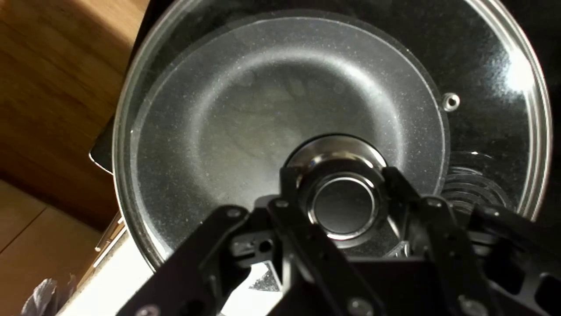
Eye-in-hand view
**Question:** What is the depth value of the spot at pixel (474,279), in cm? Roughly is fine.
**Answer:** I'd estimate 8cm.

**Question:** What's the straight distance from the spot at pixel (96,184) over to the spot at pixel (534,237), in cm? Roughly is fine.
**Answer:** ~143cm

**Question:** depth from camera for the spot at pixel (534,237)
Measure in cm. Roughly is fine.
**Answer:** Depth: 10cm.

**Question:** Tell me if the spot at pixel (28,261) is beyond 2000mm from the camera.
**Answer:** no

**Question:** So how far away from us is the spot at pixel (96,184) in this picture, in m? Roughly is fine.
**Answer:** I'd say 1.27m.

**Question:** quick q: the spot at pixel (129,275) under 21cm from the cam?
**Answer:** no

